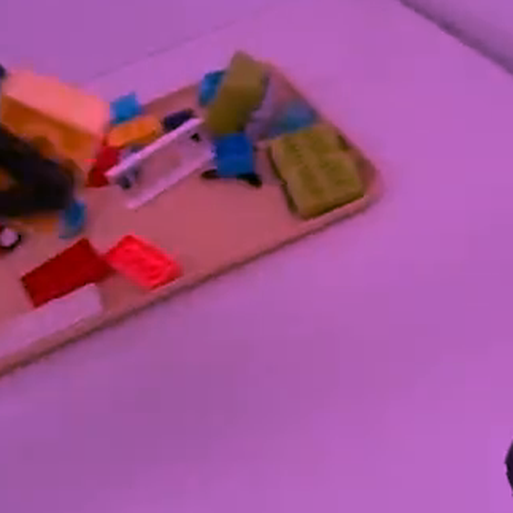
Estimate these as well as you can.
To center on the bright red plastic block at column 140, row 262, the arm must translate left.
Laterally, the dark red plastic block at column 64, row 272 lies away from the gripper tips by 12 centimeters left.
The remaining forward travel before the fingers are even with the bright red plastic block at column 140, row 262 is 36 centimeters.
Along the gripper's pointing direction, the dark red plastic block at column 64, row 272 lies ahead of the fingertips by 35 centimeters.
